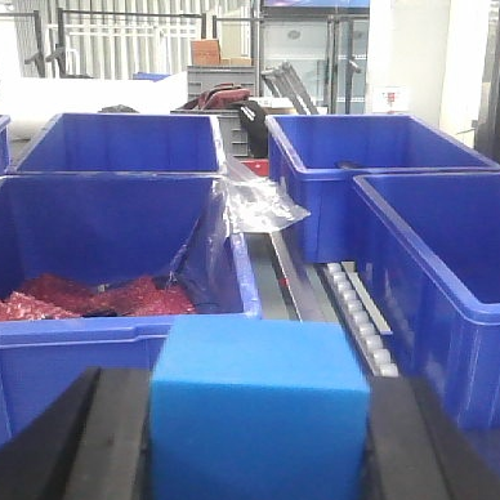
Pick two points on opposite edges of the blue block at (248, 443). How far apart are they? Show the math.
True span ≈ 3.2 cm
Edge pixels: (152, 441), (362, 446)
Apparent span = √((362 − 152)² + (446 − 441)²) = 210 px
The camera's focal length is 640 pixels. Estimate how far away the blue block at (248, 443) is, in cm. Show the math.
Depth = focal length × true span / apparent span = 640 × 3.2 / 210 = 9.8 cm
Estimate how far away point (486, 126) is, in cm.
132.6
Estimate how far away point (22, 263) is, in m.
0.979
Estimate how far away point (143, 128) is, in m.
1.322
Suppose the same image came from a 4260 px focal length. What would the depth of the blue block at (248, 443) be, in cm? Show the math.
Depth = focal length × true span / apparent span = 4260 × 3.2 / 210 = 64.9 cm
